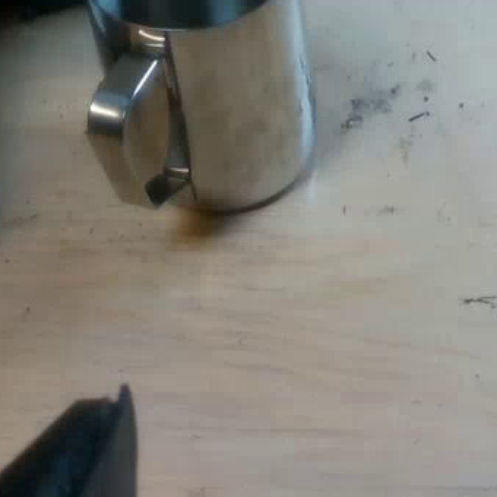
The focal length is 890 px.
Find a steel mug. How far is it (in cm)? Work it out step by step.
Position in the image: (200, 111)
Edges: (102, 58), (306, 52)
Size in pixels = √((306 - 102)² + (58 - 52)²) = 204 px
Physical size ≈ 7.3 cm
Distance from the camera = focal length × physical size / size in pixels = 890 × 7.3 / 204 = 31.8 cm
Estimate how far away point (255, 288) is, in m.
0.331
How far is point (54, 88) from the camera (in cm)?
39.5
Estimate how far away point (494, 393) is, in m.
0.300
